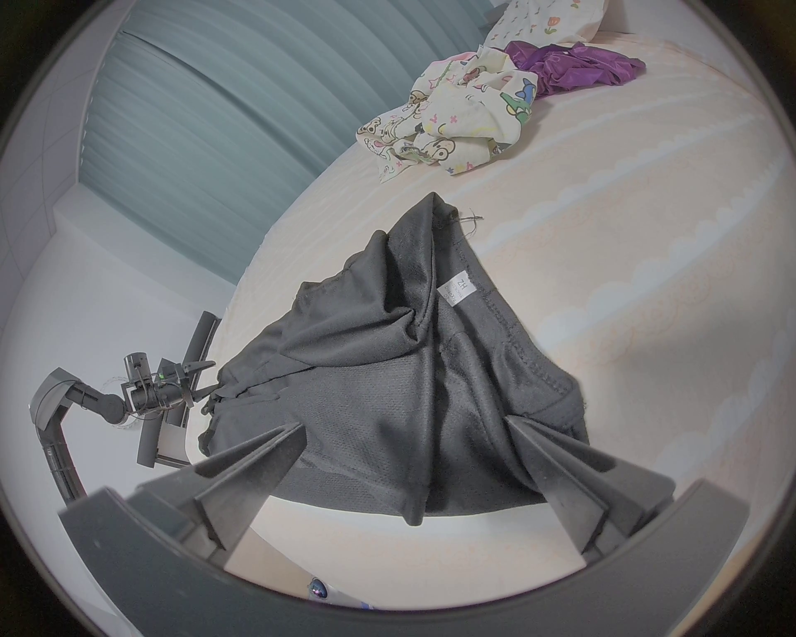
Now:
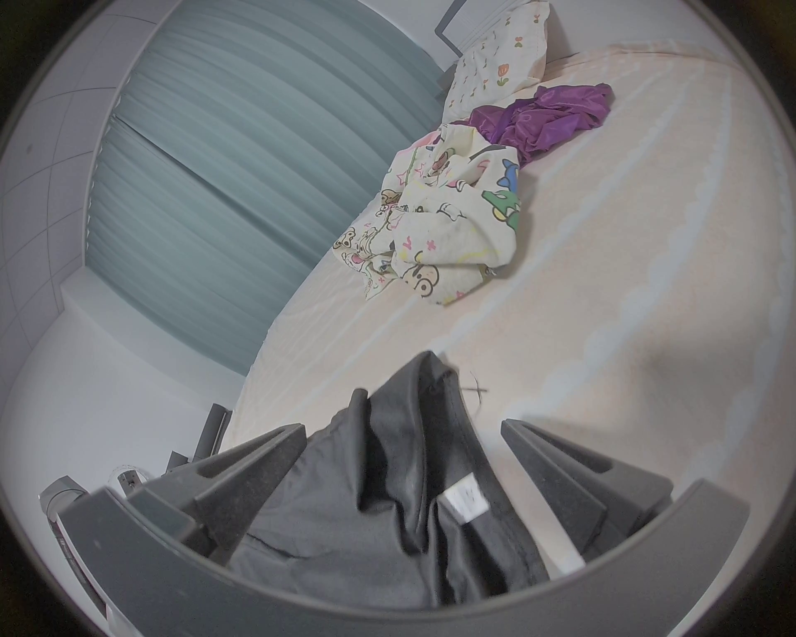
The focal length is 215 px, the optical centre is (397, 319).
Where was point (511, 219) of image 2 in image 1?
[519, 115]
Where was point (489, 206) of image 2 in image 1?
[504, 103]
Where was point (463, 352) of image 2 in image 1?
[465, 200]
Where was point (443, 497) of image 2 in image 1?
[440, 288]
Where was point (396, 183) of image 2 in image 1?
[426, 86]
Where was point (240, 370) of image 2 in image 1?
[232, 279]
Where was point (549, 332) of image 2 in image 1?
[534, 187]
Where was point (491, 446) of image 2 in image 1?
[481, 252]
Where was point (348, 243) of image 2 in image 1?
[373, 129]
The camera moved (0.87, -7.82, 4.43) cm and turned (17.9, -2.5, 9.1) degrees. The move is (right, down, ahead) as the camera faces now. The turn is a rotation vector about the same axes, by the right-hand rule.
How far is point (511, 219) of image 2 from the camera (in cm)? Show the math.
In image 1: (519, 115)
Lens distortion: too large to triangulate
Depth by eye ≈ 13.3 cm
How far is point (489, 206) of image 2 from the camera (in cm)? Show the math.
In image 1: (504, 103)
Lens distortion: too large to triangulate
Depth by eye ≈ 13.8 cm
